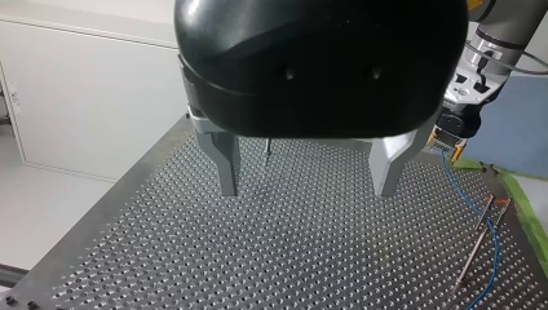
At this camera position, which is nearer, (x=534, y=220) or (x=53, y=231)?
(x=534, y=220)

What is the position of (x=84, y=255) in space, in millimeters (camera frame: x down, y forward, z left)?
(132, 590, 290)

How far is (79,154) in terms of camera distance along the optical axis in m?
1.857

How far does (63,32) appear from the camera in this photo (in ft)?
5.082

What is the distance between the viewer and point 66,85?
1.675 meters

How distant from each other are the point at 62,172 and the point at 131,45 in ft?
2.639

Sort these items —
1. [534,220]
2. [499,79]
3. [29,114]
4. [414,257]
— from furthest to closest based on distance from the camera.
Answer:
[29,114] > [534,220] > [414,257] > [499,79]

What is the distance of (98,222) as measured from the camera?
2.147ft

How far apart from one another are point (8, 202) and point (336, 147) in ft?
4.968

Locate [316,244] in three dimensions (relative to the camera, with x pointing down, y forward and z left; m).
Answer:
(0.133, 0.672, -0.064)

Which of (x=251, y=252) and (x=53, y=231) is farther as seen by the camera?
(x=53, y=231)

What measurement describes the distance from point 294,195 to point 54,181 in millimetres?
1517

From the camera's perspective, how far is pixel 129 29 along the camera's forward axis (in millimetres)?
1580

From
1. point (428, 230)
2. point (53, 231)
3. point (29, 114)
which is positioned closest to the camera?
point (428, 230)

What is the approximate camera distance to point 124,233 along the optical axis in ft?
2.101

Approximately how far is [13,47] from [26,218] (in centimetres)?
71.5

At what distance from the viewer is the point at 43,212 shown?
1691 mm

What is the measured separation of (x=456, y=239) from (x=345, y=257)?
234mm

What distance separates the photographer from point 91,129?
5.816 ft

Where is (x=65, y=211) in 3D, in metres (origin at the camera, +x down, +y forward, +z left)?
(0.191, 1.714, 0.926)

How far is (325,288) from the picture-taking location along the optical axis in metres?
0.591

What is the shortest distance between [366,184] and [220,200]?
1.066 ft

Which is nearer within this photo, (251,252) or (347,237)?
(251,252)
